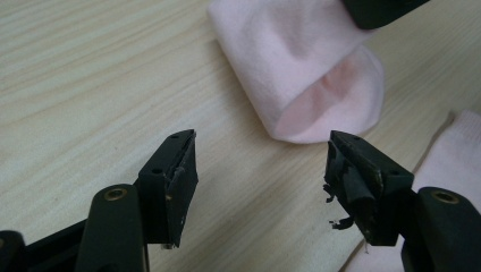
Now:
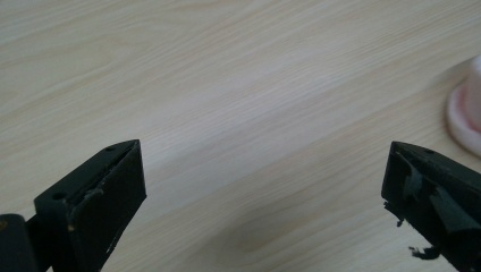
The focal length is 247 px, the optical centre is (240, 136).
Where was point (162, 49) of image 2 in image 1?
out of view
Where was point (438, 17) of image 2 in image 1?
[302, 162]
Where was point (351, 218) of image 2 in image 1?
out of view
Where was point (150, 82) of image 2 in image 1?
out of view
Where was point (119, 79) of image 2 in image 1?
out of view
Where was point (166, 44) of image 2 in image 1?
out of view
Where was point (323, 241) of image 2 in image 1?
out of view
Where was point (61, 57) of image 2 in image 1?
out of view
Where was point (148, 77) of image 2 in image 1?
out of view
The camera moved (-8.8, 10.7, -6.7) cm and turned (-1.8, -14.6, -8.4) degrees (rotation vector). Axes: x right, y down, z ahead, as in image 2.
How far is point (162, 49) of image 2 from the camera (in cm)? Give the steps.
In image 1: out of view, so can't triangulate
Depth ≈ 19.0 cm
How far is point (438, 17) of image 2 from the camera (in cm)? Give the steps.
In image 1: (302, 162)
Lens distortion: small
Corrected for the turn = (302, 162) rotated by (1.8, 14.6, 8.4) degrees = (370, 171)
Disparity in y = 171 - 17 = 154 px
Pixels from centre = 171 - 136 = 35 px
Depth = (focal length × move down - pixels from centre × move ahead) / disparity = (247 × 10.7 - 35 × (-6.7)) / 154 = (2642.9 - (-234.5)) / 154 = 2877.4 / 154 = 18.7 cm
